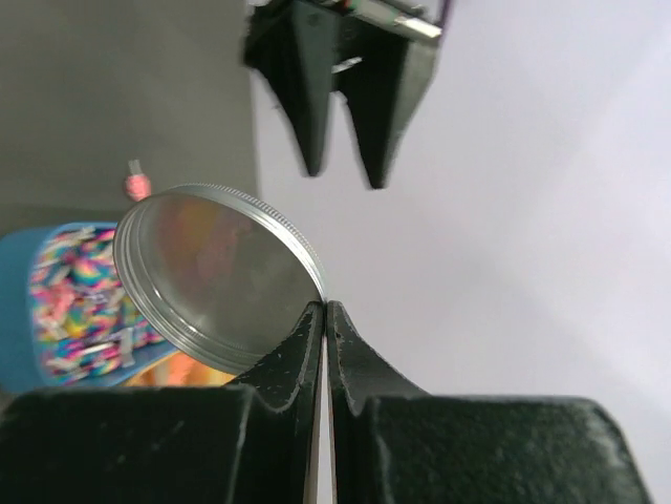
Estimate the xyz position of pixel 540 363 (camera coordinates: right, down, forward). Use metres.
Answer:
(0.319, 0.168, 0.634)

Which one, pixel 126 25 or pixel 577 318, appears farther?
pixel 577 318

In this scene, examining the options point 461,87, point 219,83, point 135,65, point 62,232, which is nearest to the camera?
point 62,232

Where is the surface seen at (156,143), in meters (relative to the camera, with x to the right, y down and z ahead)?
(-0.176, -0.110, 0.402)

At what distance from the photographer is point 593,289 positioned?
0.62 meters

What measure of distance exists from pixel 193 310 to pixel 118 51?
303 millimetres

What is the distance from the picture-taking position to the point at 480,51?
2.154ft

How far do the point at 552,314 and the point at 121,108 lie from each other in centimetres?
62.9

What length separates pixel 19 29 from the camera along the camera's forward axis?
259 mm

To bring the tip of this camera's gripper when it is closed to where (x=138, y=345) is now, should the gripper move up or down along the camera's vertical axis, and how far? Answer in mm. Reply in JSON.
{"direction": "down", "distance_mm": 51}

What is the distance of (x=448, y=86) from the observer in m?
0.67

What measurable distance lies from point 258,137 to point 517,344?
55.1 centimetres

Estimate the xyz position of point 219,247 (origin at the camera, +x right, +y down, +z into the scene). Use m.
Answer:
(-0.044, -0.003, 0.155)

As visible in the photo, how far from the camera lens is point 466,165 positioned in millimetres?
658

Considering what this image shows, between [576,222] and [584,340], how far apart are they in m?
0.18

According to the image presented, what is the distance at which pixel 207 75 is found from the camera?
1.752 ft

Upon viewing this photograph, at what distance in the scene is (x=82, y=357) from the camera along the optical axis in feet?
0.84

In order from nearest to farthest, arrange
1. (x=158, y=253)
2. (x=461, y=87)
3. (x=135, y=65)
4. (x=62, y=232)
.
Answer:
(x=158, y=253)
(x=62, y=232)
(x=135, y=65)
(x=461, y=87)

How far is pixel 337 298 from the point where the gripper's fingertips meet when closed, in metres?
0.55

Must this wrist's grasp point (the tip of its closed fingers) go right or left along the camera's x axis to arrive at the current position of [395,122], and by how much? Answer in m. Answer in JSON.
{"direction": "right", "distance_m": 0.036}

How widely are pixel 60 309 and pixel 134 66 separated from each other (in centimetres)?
24.7

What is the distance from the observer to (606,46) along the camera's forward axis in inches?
24.25

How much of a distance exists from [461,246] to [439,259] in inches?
1.61

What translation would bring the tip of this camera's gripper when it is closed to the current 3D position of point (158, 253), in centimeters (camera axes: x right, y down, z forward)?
(-6.4, -2.1, 0.8)

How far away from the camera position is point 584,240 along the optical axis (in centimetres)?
62.2

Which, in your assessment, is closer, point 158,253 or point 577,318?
point 158,253

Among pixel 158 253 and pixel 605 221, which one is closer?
pixel 158 253
